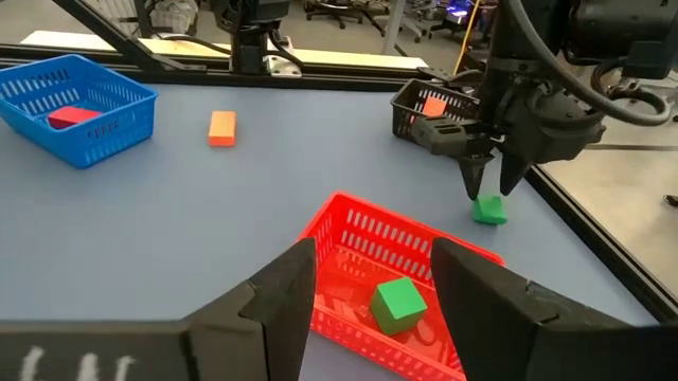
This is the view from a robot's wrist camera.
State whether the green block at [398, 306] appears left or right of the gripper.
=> Right
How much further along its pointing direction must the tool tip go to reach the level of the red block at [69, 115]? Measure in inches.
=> 11.8in
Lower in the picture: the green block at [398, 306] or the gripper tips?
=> The green block at [398, 306]
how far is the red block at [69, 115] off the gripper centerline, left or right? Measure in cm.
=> 32.3cm left
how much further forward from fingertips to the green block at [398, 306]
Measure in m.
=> 0.116m
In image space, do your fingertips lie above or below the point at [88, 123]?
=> Below
